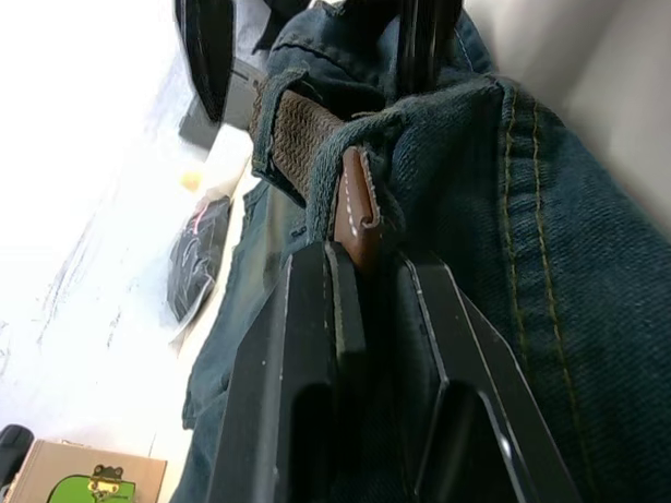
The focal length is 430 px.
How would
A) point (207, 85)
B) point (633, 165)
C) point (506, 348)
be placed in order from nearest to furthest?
point (506, 348) → point (633, 165) → point (207, 85)

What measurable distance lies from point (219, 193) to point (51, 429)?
0.40 meters

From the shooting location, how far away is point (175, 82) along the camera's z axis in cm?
85.8

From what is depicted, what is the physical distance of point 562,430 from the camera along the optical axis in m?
0.08

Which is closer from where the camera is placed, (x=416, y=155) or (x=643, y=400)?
(x=643, y=400)

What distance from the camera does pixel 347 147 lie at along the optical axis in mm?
98

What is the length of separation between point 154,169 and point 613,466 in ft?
2.60

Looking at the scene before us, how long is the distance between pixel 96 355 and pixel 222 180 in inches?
12.40

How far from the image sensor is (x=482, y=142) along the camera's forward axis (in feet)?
0.37

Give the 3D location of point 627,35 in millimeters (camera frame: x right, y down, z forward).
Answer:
(75, -56, 109)

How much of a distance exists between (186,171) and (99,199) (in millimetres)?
155

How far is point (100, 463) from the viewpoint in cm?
42.2

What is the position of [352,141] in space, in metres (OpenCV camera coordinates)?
(0.004, -0.026, 0.100)

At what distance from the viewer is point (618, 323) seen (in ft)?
0.26

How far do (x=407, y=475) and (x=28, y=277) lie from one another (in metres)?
0.67

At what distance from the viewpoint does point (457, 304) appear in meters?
0.07

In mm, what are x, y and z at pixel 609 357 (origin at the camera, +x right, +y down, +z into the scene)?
(50, 19, 77)

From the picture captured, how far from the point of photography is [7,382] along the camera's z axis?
20.13 inches

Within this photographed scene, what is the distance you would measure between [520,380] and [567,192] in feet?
0.18

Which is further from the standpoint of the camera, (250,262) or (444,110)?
(250,262)

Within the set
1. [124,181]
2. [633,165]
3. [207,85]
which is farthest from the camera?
[124,181]

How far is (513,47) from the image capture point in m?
0.15

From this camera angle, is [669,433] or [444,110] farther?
[444,110]
